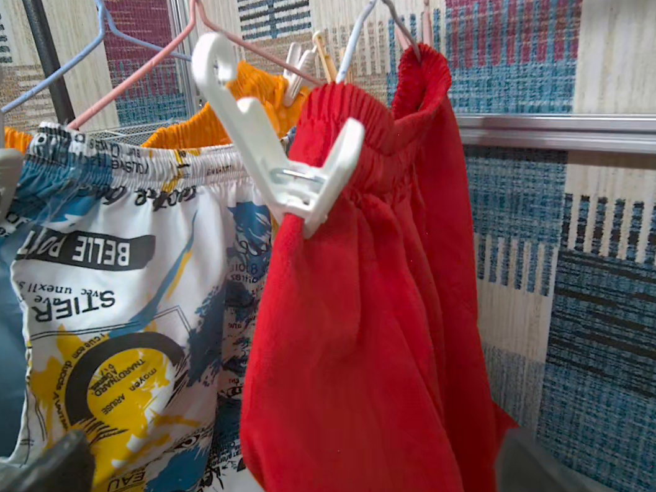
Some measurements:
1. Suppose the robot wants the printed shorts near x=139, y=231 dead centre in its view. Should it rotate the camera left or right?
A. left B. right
A. left
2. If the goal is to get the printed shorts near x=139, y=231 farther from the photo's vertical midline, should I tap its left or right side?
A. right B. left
A. right
